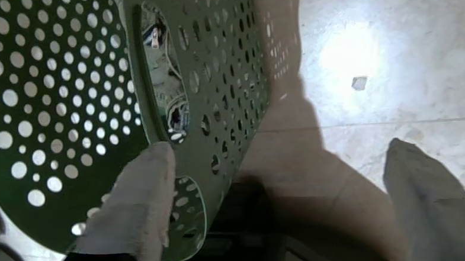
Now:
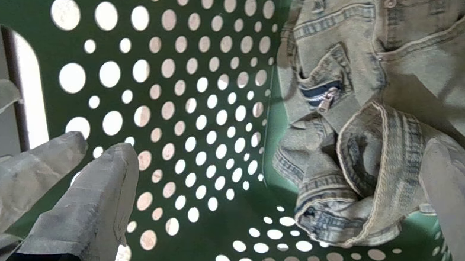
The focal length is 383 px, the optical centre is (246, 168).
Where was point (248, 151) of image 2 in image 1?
[128, 95]
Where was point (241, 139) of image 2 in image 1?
[118, 89]
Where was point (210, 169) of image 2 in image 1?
[101, 115]
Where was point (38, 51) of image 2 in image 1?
out of view
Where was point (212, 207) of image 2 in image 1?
[115, 141]
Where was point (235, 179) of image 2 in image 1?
[126, 118]
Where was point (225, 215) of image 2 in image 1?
[126, 146]
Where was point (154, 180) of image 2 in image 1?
[59, 130]
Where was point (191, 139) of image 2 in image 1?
[76, 97]
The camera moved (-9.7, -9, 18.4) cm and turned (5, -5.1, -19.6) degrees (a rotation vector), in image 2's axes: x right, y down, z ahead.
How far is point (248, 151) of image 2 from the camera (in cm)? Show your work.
In image 1: (128, 95)
Lens distortion: small
Corrected for the turn = (128, 95) rotated by (-5, 5.1, 19.6) degrees = (190, 101)
Shift in x = 190 - 248 = -58 px
Pixels from centre = 190 - 246 = -56 px
Depth = (focal length * move right - pixels from centre * move ahead) / shift = (383 * (-9.7) - (-56) * 18.4) / (-58) = (-3715.1 - (-1030.4)) / (-58) = -2684.7 / (-58) = 46.3 cm
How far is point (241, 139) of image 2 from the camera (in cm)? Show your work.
In image 1: (118, 89)
Lens distortion: small
Corrected for the turn = (118, 89) rotated by (-5, 5.1, 19.6) degrees = (183, 93)
Shift in x = 183 - 241 = -58 px
Pixels from centre = 183 - 246 = -63 px
Depth = (focal length * move right - pixels from centre * move ahead) / shift = (383 * (-9.7) - (-63) * 18.4) / (-58) = (-3715.1 - (-1159.2)) / (-58) = -2555.9 / (-58) = 44.1 cm
